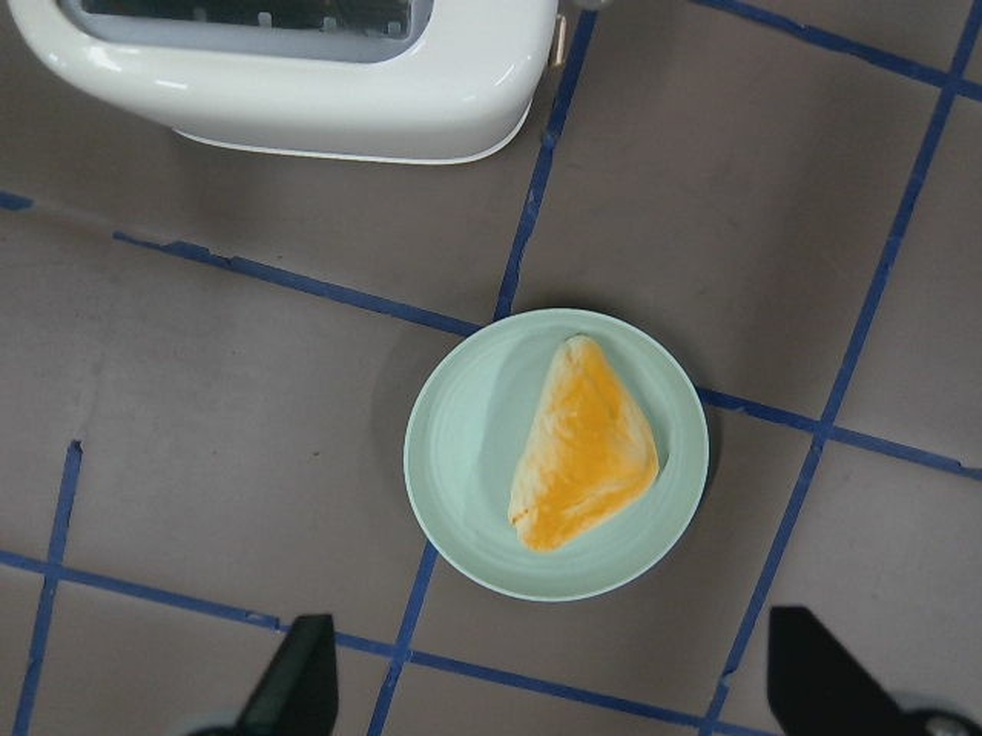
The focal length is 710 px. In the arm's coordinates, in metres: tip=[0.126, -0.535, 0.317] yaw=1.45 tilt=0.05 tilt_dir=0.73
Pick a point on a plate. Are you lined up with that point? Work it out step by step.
Plate: pixel (471, 414)
Spot straight below the gripper: (495, 395)
Offset right in the picture ≈ -0.016 m
Offset up in the picture ≈ -0.012 m
Picture right, in the arm's axes = (cos(yaw), sin(yaw)) = (cos(1.45), sin(1.45)) = (0.121, 0.993)
Picture up, in the arm's axes = (-sin(yaw), cos(yaw)) = (-0.993, 0.121)
Move = offset right · picture right + offset up · picture up = -0.016 · (0.121, 0.993) + (-0.012) · (-0.993, 0.121) = (0.010, -0.017) m
Goal = tip + move = (0.126, -0.535) + (0.010, -0.017) = (0.136, -0.552) m
Distance to move = √(0.010² + (-0.017)²) = 0.01972 m
Lined up (within 0.02 m)? 0.01972 < 0.02, so yes
